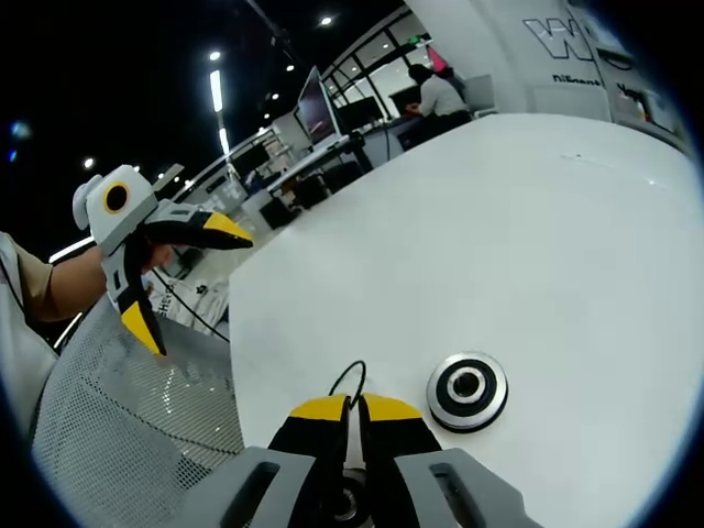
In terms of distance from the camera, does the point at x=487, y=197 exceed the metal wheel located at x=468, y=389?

Yes

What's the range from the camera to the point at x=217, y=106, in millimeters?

~2043 millimeters

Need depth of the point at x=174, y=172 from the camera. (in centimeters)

~256.9 centimeters

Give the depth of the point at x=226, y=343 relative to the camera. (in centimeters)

~28.0 centimeters

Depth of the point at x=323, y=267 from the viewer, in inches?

~11.6 inches

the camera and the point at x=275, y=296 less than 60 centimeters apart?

Yes

